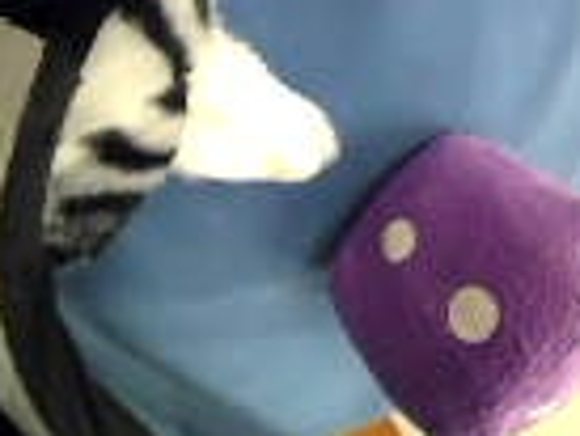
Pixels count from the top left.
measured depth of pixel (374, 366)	4 in
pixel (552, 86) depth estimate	3 in
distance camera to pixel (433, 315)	3 in
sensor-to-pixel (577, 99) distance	3 in
